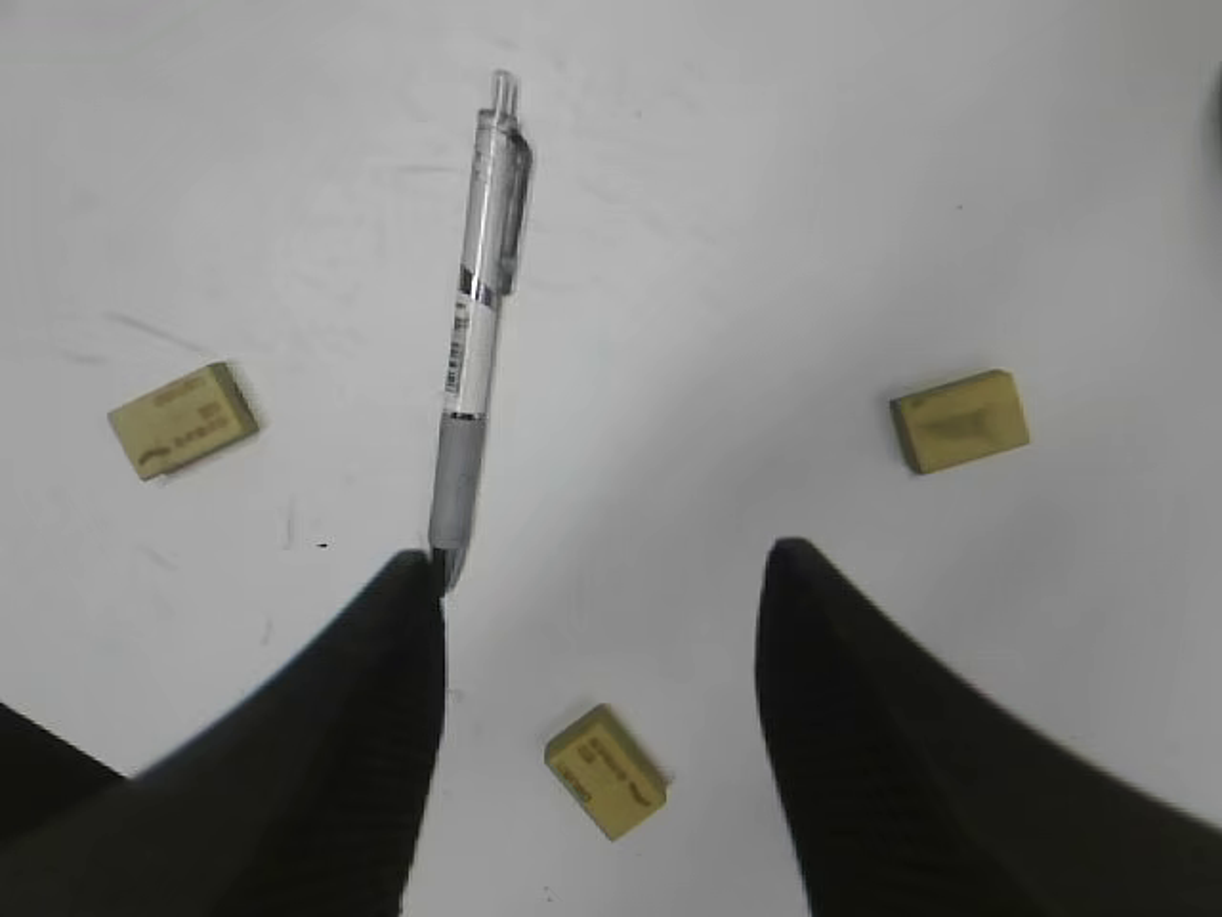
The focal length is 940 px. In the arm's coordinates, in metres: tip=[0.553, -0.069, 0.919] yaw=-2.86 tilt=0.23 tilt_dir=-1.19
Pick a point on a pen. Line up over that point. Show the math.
Pen: pixel (474, 325)
Where the gripper would land: (607, 409)
Gap right in the image ≈ -0.037 m
Gap up in the image ≈ 0.023 m
Image right, in the arm's axes = (cos(yaw), sin(yaw)) = (cos(-2.86), sin(-2.86)) = (-0.961, -0.278)
Image up, in the arm's axes = (-sin(yaw), cos(yaw)) = (0.278, -0.961)
Move = gap right × image right + gap up × image up = -0.037 × (-0.961, -0.278) + 0.023 × (0.278, -0.961) = (0.042, -0.012) m
Target = tip + move = (0.553, -0.069) + (0.042, -0.012) = (0.595, -0.081) m
Length of the move = √(0.042² + (-0.012)²) = 0.044 m
Lined up already (within 0.02 m)? 0.044 ≥ 0.02, so no
